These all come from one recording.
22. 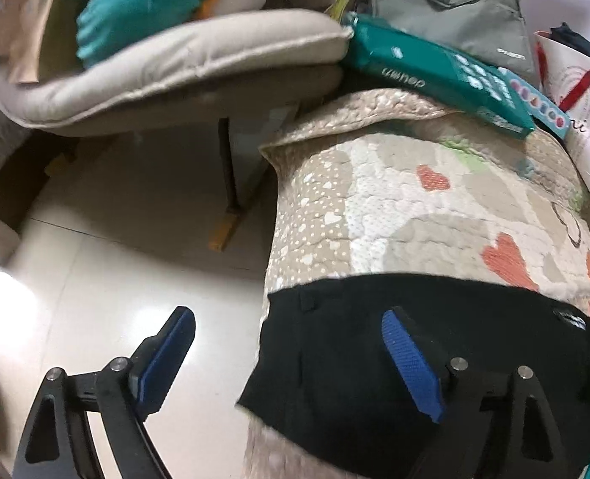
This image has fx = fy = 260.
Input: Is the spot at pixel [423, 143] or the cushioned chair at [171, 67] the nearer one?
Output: The cushioned chair at [171, 67]
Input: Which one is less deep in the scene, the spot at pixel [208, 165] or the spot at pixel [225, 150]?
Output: The spot at pixel [225, 150]
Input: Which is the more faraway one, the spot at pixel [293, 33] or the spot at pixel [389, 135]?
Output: The spot at pixel [389, 135]
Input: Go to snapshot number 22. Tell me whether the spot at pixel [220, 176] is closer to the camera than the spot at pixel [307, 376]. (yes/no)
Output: No
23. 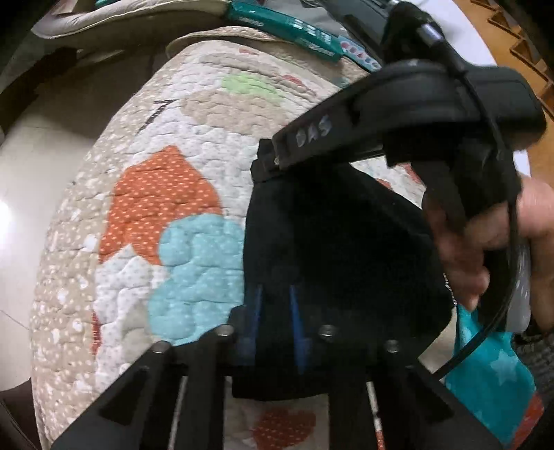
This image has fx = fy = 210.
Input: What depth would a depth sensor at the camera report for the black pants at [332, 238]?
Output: ~15.7 centimetres
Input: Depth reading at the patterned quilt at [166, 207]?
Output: ~12.8 centimetres
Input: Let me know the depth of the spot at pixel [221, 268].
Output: ~12.8 centimetres
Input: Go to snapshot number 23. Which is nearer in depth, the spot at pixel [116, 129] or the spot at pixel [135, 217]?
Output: The spot at pixel [135, 217]
